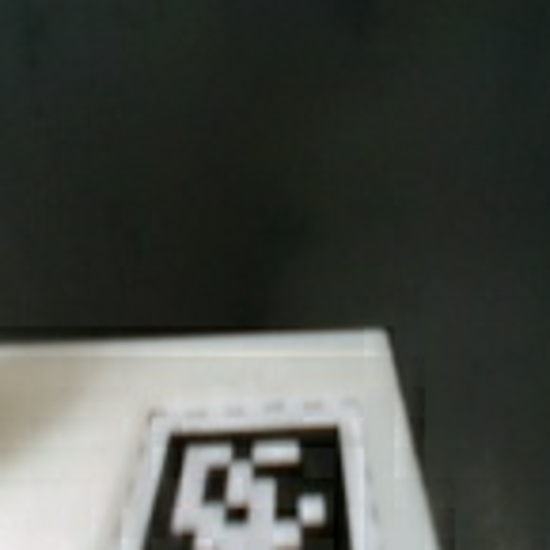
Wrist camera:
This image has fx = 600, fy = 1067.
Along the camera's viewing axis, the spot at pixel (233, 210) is 13.3 centimetres out.
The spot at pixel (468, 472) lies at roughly 14.2 centimetres from the camera.
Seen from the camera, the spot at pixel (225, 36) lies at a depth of 12.7 centimetres.
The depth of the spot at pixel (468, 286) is 13.5 centimetres.
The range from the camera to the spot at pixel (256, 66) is 12.8 centimetres.
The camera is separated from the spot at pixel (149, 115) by 13.0 centimetres.
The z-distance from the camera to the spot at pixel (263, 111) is 12.9 centimetres.
